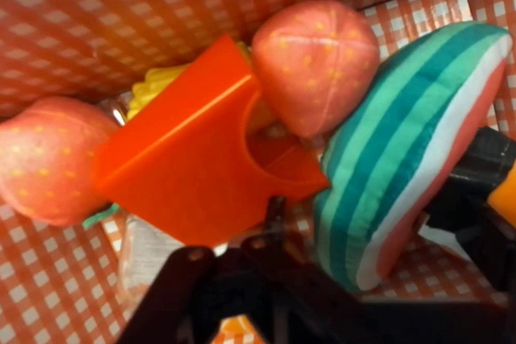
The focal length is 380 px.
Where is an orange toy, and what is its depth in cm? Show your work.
Pixel: (44, 142)
Edge pixels: (41, 220), (58, 96)
Apparent size = √((58 − 41)² + (220 − 96)²) = 125 px
Actual size ≈ 5.0 cm
Depth = focal length × actual size / apparent size = 380 × 5.0 / 125 = 15.2 cm
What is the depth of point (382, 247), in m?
0.165
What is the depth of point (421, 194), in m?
0.151
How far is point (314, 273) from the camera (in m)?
0.097
